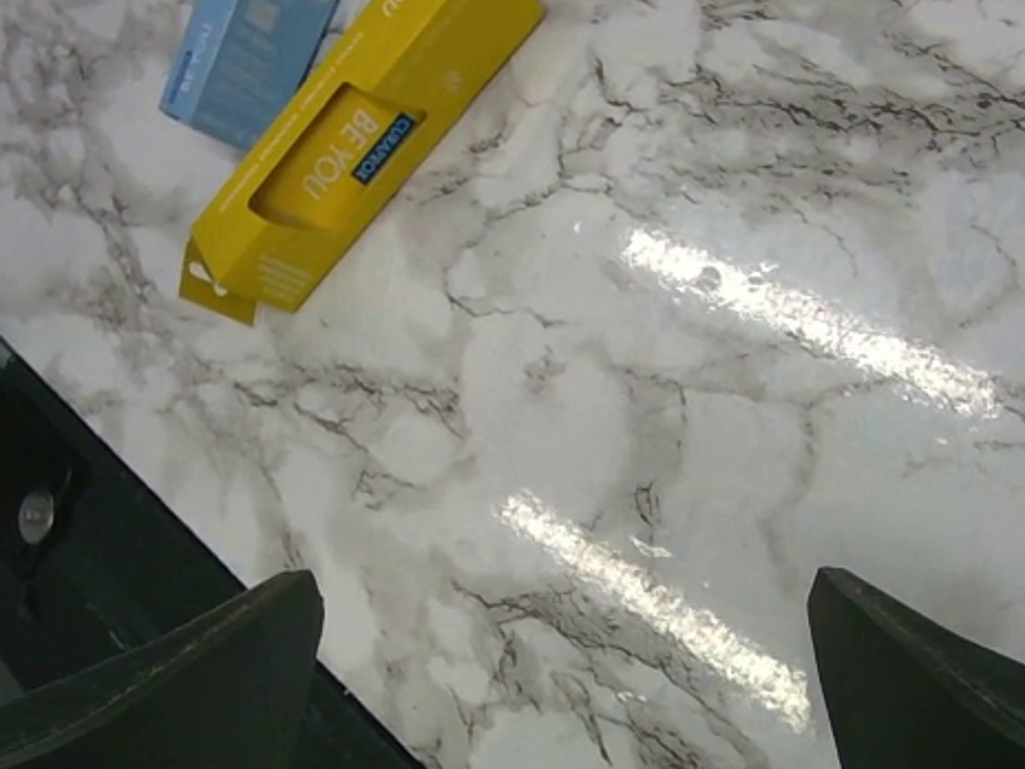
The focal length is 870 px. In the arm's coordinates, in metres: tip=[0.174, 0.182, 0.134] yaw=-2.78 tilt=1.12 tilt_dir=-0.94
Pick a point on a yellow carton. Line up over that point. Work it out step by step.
Yellow carton: pixel (449, 16)
Going straight down, the gripper lands at: (777, 603)
Offset right in the picture ~ -0.092 m
Offset up in the picture ~ 0.201 m
Picture right, in the arm's axes = (cos(yaw), sin(yaw)) = (cos(-2.78), sin(-2.78)) = (-0.935, -0.354)
Picture up, in the arm's axes = (-sin(yaw), cos(yaw)) = (0.354, -0.935)
Move = offset right * picture right + offset up * picture up = -0.092 * (-0.935, -0.354) + 0.201 * (0.354, -0.935) = (0.157, -0.155) m
New position = tip + move = (0.174, 0.182) + (0.157, -0.155) = (0.331, 0.027) m
Distance to move = sqrt(0.157**2 + (-0.155)**2) = 0.221 m
Lined up to begin with (within 0.02 m)? 0.221 >= 0.02, so no
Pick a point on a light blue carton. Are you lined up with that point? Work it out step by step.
Light blue carton: pixel (263, 7)
Going straight down, the gripper lands at: (777, 603)
Offset right in the picture ~ -0.190 m
Offset up in the picture ~ 0.246 m
Picture right, in the arm's axes = (cos(yaw), sin(yaw)) = (cos(-2.78), sin(-2.78)) = (-0.935, -0.354)
Picture up, in the arm's axes = (-sin(yaw), cos(yaw)) = (0.354, -0.935)
Move = offset right * picture right + offset up * picture up = -0.190 * (-0.935, -0.354) + 0.246 * (0.354, -0.935) = (0.265, -0.163) m
New position = tip + move = (0.174, 0.182) + (0.265, -0.163) = (0.439, 0.019) m
Distance to move = sqrt(0.265**2 + (-0.163)**2) = 0.311 m
Lined up (within 0.02 m)? 0.311 >= 0.02, so no
